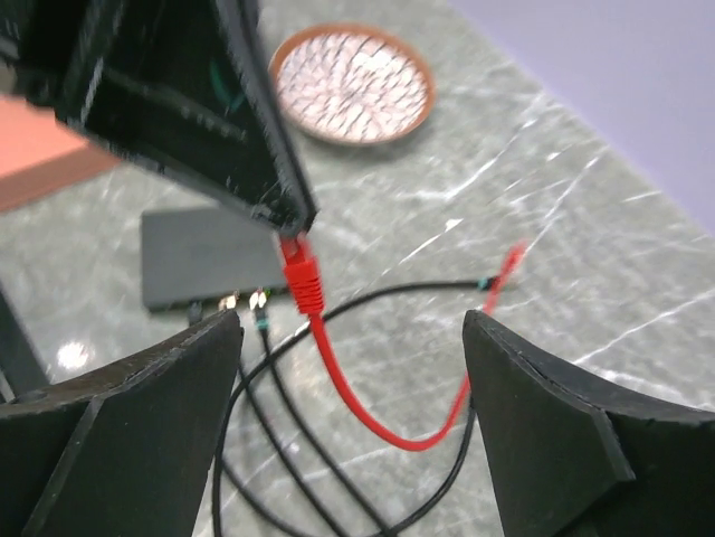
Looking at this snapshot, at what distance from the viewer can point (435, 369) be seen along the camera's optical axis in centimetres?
43.3

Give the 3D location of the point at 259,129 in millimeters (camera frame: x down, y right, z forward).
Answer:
(-48, -37, 155)

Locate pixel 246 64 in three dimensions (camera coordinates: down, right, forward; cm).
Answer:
(-6.7, -4.0, 14.5)

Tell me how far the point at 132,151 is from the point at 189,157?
0.02 metres

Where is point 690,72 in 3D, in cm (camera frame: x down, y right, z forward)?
(-22.3, 37.4, 50.1)

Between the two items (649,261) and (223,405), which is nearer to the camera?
(223,405)

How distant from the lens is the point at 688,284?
1.735 ft

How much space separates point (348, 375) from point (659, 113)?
1.658ft

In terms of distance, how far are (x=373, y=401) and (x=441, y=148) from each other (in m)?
0.33

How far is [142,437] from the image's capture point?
87mm

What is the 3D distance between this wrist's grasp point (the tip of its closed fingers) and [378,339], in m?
0.29

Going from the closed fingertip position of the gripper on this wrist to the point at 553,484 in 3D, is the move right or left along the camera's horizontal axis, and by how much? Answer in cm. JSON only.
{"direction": "right", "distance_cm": 3.9}

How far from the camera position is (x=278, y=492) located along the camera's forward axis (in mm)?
365

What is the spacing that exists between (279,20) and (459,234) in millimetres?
408

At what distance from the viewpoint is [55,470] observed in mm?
64

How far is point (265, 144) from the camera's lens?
15.7 centimetres

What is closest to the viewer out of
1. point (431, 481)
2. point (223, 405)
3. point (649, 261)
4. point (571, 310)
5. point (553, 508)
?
point (553, 508)

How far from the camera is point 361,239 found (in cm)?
48.5

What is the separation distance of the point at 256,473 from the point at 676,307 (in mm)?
496

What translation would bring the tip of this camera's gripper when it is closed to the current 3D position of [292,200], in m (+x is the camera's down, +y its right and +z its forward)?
(-0.043, -0.022, 0.014)

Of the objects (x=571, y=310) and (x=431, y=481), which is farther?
(x=571, y=310)

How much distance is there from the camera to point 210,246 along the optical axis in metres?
0.43

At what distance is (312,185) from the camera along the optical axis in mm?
507

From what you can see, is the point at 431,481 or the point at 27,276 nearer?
the point at 431,481

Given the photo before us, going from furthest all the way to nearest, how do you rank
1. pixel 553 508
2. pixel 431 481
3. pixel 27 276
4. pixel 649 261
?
pixel 649 261 > pixel 27 276 > pixel 431 481 > pixel 553 508

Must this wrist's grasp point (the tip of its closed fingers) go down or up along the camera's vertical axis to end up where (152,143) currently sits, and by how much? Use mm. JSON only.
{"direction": "up", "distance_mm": 62}

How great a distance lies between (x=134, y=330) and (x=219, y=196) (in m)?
0.30
